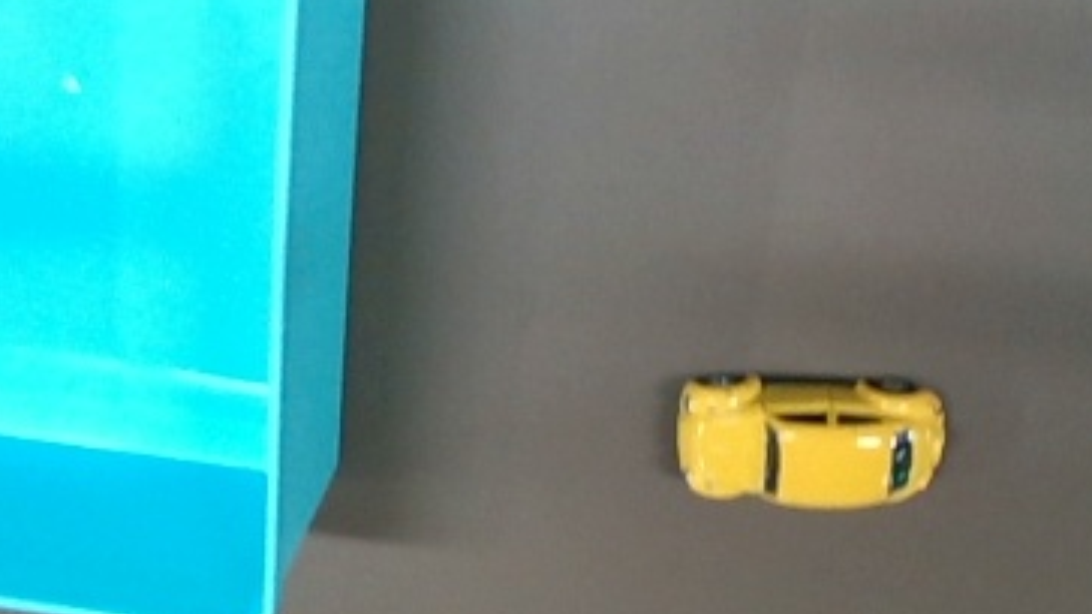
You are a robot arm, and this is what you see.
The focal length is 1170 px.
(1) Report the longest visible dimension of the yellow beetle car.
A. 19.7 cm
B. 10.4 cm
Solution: B
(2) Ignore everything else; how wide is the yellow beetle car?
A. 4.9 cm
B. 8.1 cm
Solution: A
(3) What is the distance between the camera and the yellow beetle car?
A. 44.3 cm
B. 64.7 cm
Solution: A
